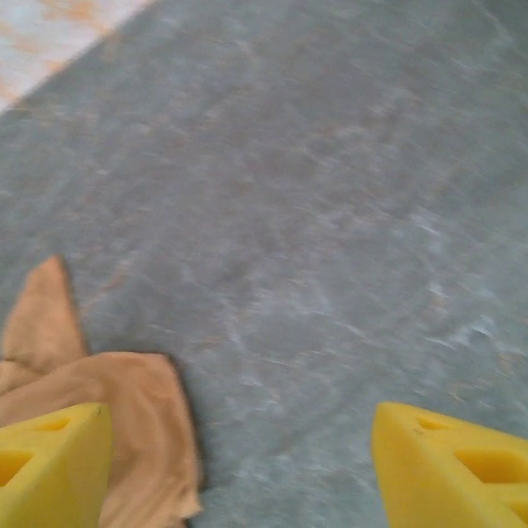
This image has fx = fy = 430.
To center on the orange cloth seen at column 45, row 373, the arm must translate left.
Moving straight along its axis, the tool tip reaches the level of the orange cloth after twenty-two centimetres.
